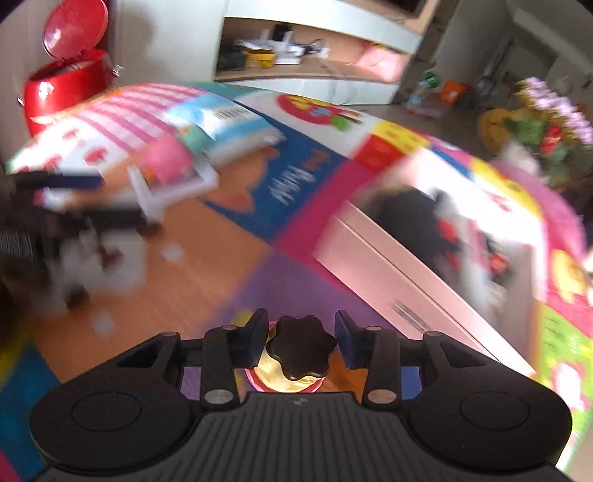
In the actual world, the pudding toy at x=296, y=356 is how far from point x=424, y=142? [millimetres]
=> Estimated: 467 millimetres.
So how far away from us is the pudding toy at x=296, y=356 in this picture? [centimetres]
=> It's 12.7 centimetres away.
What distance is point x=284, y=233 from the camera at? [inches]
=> That's 9.7 inches.
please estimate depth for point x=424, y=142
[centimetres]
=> I'd say 44.7 centimetres.
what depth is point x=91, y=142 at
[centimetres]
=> I'd say 25.0 centimetres.
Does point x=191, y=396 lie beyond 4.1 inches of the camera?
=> Yes
